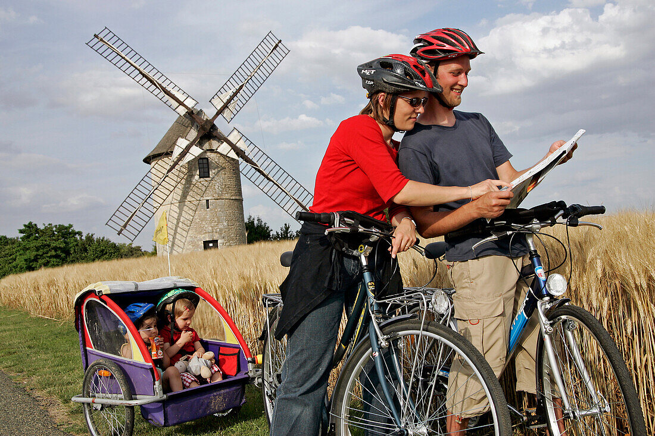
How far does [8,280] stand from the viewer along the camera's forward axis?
1816cm

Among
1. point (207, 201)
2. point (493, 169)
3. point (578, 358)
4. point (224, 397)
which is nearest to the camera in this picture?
point (578, 358)

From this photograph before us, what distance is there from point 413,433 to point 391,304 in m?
0.61

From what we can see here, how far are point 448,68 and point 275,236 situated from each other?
34.8m

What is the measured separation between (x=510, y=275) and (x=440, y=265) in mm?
1517

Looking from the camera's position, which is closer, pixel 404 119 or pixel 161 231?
pixel 404 119

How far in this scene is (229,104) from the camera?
2528 cm

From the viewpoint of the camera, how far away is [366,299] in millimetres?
2393

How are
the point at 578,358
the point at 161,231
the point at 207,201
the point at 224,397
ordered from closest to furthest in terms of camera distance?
the point at 578,358 < the point at 224,397 < the point at 161,231 < the point at 207,201

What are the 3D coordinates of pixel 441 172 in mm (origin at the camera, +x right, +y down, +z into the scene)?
(547, -220, 2369)

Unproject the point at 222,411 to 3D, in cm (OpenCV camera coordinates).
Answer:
(-74, 137, 350)

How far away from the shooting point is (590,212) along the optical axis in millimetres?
2162

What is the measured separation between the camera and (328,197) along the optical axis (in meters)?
2.33

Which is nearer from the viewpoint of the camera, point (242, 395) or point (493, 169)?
point (493, 169)

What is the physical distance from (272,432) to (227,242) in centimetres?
2559

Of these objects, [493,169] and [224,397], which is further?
[224,397]

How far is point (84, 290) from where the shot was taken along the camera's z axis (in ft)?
12.3

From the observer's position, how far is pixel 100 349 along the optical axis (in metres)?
3.82

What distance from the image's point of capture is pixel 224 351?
4102 millimetres

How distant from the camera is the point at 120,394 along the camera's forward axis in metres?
3.39

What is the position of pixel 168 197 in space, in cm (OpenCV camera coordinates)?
(-850, -108, 2636)

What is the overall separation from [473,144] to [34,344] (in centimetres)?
847

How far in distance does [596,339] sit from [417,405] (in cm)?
81
